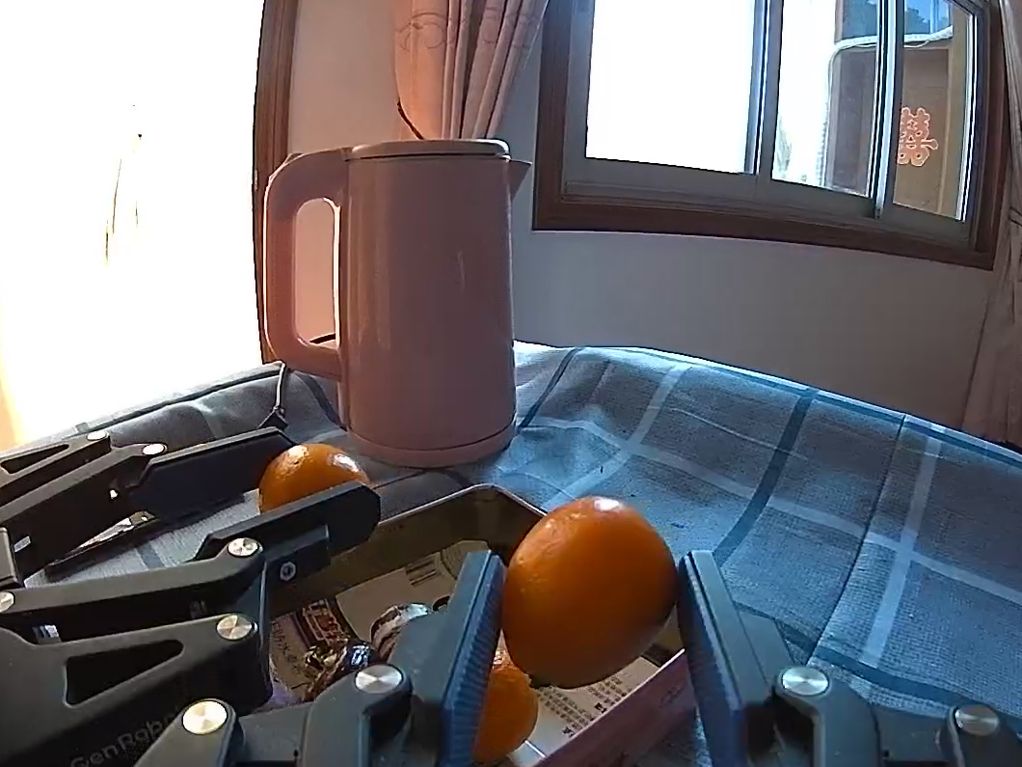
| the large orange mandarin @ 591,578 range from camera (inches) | 4 |
